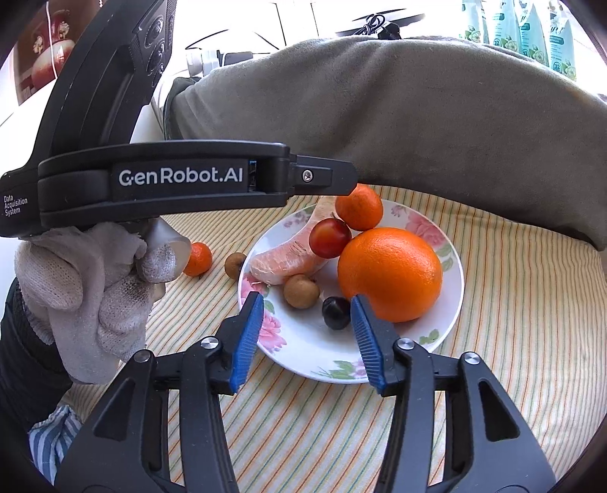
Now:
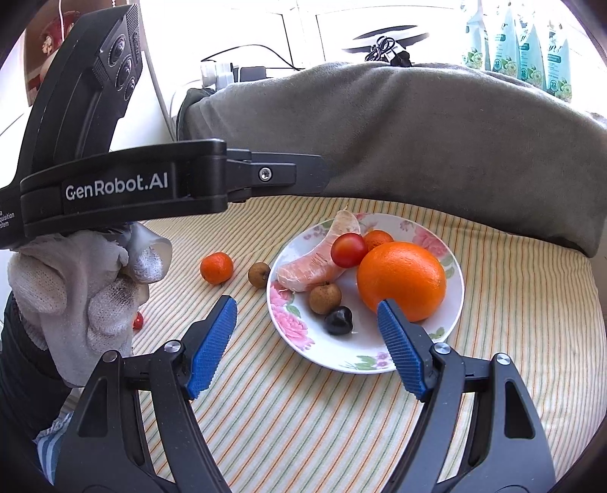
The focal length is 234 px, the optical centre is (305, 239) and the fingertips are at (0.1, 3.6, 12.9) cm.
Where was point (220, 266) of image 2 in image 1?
[197, 257]
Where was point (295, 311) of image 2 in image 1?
[268, 306]
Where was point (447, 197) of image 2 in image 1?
[446, 180]
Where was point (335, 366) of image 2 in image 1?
[305, 373]
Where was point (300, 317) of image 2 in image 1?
[273, 314]
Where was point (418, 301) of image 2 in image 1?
[407, 296]
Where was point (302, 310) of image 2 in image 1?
[277, 305]
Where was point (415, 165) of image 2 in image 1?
[409, 145]
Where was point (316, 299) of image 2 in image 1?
[292, 293]
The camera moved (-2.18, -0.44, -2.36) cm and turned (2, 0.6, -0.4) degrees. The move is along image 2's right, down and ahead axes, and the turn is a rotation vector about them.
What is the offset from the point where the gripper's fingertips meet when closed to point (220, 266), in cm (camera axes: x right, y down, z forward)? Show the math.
Match in image 1: (197, 257)
Lens distortion: too large to triangulate
Depth ≈ 25.0 cm
Right of the camera ≈ -9.5 cm
Down from the camera ≈ 3.1 cm
From the fingertips = (right, down, depth) - fingertips = (-9.5, 3.1, 25.0) - (0.1, 3.6, 12.9) = (-9.6, -0.5, 12.1) cm
Between the fingers? no
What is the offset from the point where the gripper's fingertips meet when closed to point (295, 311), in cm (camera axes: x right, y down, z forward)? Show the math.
Match in image 1: (268, 306)
Lens distortion: small
Corrected for the turn = (268, 306) rotated by (-2, -0.6, 0.4) degrees = (265, 315)
Disparity in x = 265 - 295 = -30 px
Pixels from centre = 265 - 305 = -40 px
Depth = (focal length × move right - pixels from centre × move ahead) / disparity = (234 × (-2.18) - (-40) × (-2.36)) / (-30) = (-510.12 - 94.4) / (-30) = -604.52 / (-30) = 20.2 cm
Right of the camera ≈ -0.9 cm
Down from the camera ≈ 6.4 cm
From the fingertips = (right, down, depth) - fingertips = (-0.9, 6.4, 20.2) - (0.1, 3.6, 12.9) = (-1.0, 2.8, 7.3) cm
Between the fingers? no
